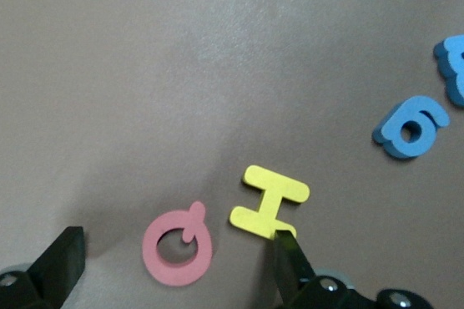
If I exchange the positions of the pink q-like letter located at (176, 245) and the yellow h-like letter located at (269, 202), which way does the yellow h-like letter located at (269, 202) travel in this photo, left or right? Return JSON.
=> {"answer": "left"}
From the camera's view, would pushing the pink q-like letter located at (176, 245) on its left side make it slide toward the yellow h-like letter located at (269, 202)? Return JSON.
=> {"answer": "yes"}
